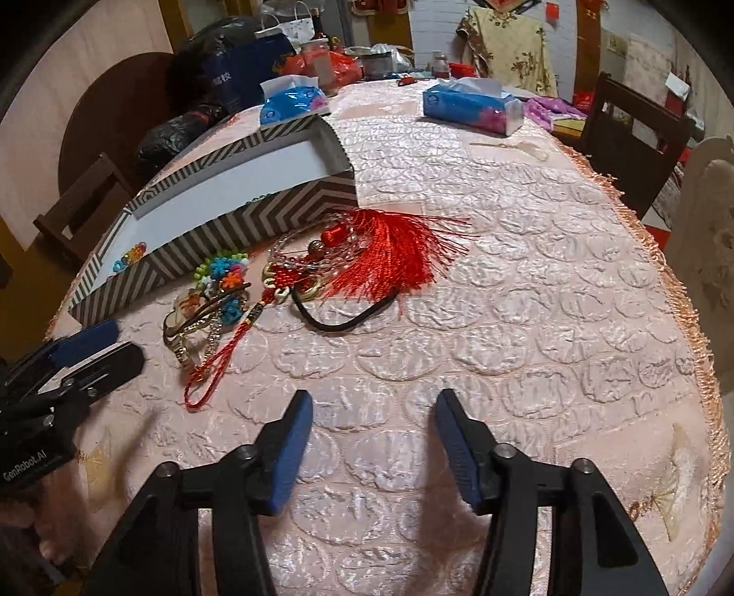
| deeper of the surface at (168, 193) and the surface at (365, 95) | The surface at (365, 95) |
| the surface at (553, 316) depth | 13.8cm |
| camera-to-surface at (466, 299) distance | 15.3cm |
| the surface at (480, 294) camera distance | 15.3cm |
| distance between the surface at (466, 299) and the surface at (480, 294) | 0.9cm |
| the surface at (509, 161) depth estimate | 24.1cm |
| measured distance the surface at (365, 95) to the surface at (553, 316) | 63.5cm |
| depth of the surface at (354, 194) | 19.5cm |
